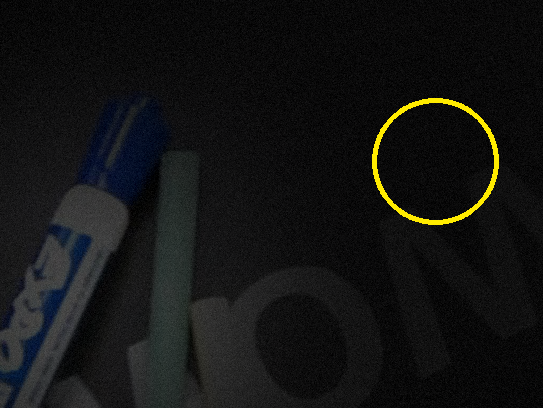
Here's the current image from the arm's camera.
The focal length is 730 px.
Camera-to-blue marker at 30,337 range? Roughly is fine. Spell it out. sixteen centimetres
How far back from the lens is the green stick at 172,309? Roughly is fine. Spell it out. seventeen centimetres
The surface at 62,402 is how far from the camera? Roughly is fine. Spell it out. eighteen centimetres
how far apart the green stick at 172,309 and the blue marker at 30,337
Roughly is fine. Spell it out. three centimetres
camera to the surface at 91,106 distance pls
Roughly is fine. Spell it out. twenty centimetres
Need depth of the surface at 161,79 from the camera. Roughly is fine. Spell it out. twenty centimetres
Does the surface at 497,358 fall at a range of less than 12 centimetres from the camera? no
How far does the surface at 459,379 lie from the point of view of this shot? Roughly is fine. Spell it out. seventeen centimetres
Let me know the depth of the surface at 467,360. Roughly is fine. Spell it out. seventeen centimetres
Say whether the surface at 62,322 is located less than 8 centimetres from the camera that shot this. no
